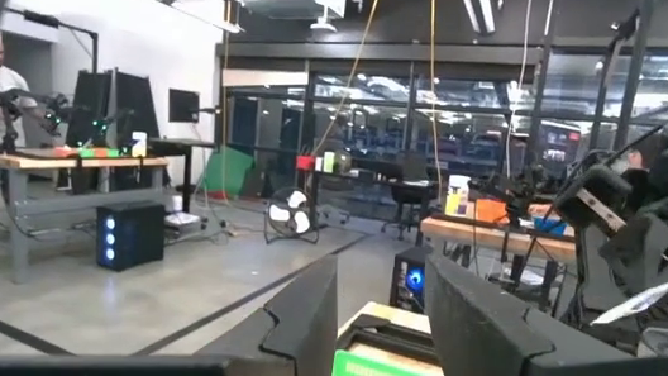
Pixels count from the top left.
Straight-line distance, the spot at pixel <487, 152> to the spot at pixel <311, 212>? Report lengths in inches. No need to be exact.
81 inches.

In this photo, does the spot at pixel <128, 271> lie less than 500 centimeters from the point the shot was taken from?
Yes.

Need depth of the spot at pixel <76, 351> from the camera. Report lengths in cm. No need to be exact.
210 centimeters.

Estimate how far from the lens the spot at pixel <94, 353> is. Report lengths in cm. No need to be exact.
210 centimeters.

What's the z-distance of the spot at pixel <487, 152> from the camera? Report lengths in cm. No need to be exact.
444 centimeters.

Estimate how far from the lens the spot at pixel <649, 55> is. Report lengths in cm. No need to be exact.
402 centimeters.

